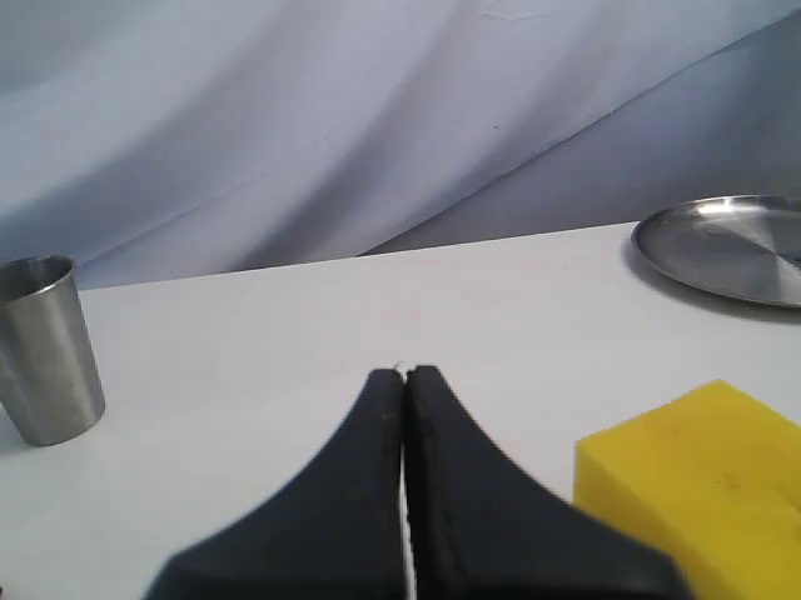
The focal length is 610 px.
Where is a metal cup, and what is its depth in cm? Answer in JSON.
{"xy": [49, 349], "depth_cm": 41.9}
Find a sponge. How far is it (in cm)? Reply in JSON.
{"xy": [701, 480], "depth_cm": 22.7}
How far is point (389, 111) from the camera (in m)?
0.82
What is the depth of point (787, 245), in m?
0.58
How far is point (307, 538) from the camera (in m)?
0.06
